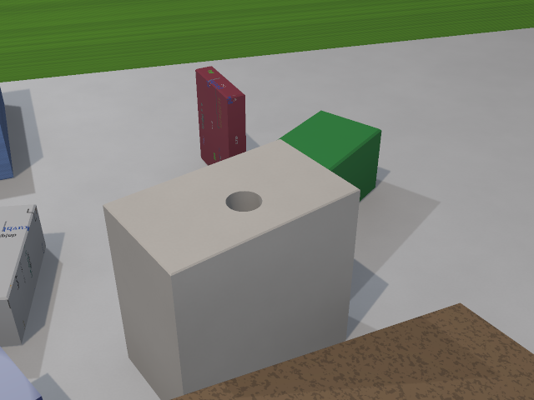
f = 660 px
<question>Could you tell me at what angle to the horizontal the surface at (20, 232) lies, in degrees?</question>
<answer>Roughly 1 deg.</answer>
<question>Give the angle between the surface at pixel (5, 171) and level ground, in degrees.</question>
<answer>Roughly 90 deg.</answer>
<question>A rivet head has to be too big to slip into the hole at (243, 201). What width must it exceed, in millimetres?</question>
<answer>Roughly 13 mm.</answer>
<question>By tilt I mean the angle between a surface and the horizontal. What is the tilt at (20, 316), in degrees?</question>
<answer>Roughly 90 deg.</answer>
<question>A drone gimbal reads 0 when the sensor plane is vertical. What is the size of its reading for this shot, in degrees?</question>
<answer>Roughly 34 deg.</answer>
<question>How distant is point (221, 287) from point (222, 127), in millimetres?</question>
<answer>Roughly 160 mm.</answer>
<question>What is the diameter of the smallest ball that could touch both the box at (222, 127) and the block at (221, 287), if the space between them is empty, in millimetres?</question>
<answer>Roughly 81 mm.</answer>
